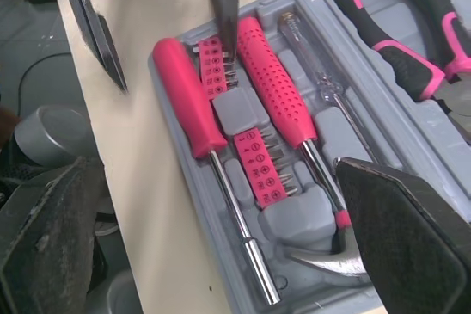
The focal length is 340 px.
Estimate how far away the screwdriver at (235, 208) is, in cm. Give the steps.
Physical span ≈ 17.5 cm
Edge pixels: (162, 39), (277, 302)
Span in the image = √((277 - 162)² + (302 - 39)²) = 287 px
Depth = focal length · physical span / span in the image = 340 · 17.5 / 287 = 20.7 cm
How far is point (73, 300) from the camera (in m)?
0.072
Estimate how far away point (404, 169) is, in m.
0.174
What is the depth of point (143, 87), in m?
0.254
